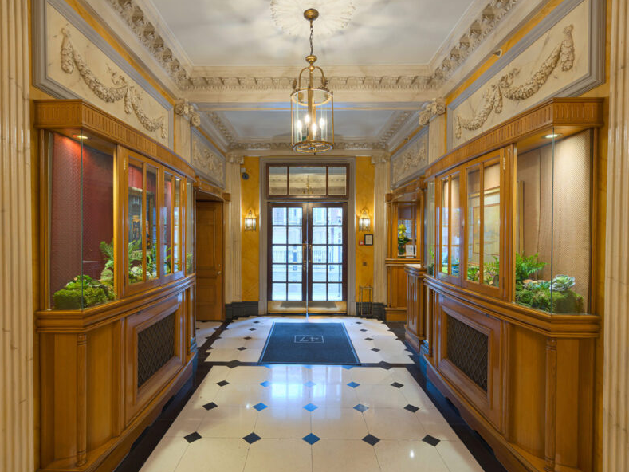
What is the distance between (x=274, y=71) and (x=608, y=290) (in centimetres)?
411

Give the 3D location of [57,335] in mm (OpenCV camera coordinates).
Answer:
(-1668, 642, 2005)

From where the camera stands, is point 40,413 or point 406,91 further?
point 406,91

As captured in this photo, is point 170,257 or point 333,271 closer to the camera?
point 170,257

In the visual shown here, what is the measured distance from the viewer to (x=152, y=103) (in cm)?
370

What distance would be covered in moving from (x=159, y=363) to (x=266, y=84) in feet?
12.1

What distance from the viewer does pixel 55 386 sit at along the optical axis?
202cm

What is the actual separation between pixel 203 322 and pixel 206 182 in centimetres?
296

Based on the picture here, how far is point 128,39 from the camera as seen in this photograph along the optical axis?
10.1 ft

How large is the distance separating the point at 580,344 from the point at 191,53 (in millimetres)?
4717

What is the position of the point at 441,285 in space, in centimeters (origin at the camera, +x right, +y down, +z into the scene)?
(137, 55, 362)

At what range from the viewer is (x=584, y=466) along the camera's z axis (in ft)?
7.01

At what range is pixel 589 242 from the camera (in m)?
2.20

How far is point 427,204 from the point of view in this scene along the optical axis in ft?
14.0

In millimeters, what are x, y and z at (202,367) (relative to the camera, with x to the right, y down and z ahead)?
(-1556, 1814, 4392)

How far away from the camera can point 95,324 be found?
83.4 inches

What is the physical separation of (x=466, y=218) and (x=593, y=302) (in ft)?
3.80

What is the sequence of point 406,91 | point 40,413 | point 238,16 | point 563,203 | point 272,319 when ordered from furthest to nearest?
1. point 272,319
2. point 406,91
3. point 238,16
4. point 563,203
5. point 40,413

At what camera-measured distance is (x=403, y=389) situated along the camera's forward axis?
385 centimetres

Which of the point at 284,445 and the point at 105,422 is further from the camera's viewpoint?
the point at 284,445

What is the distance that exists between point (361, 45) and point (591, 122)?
8.45 ft

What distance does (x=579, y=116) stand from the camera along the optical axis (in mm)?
2117

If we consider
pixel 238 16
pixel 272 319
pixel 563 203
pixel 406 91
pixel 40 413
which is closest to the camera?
pixel 40 413
